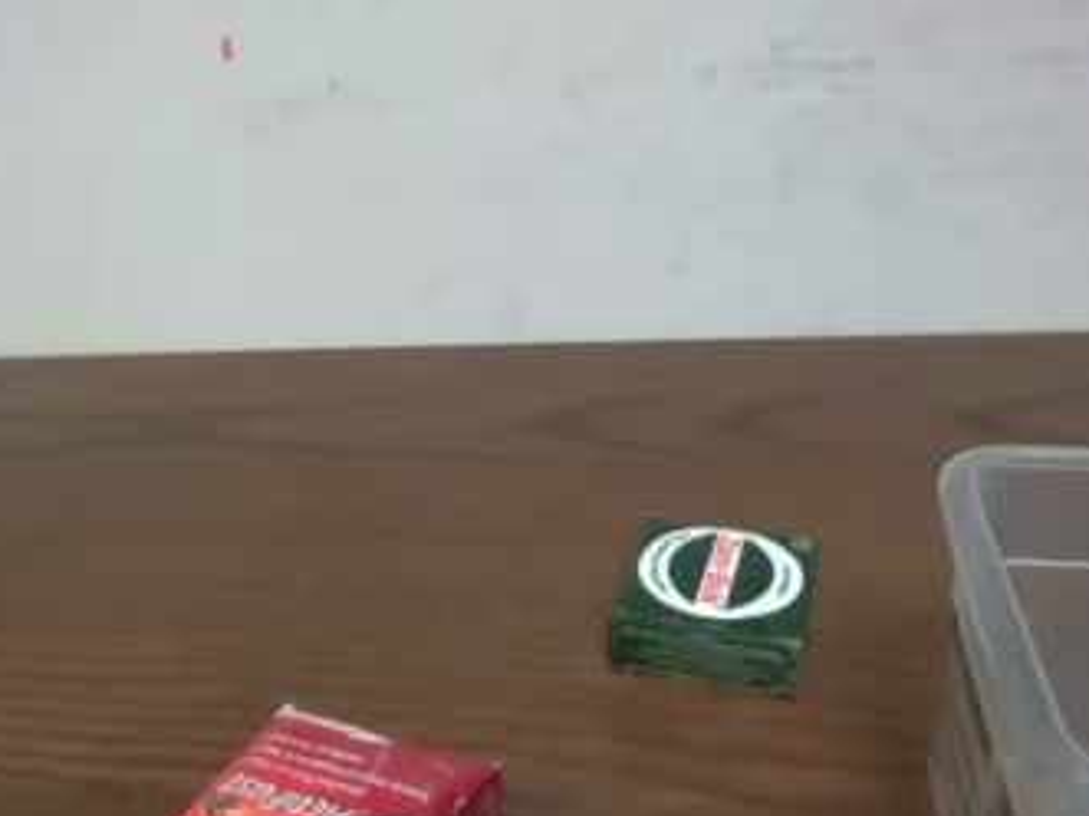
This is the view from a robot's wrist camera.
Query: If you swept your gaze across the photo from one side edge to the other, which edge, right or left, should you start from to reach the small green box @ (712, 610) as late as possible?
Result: left
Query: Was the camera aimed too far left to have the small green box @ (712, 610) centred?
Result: yes
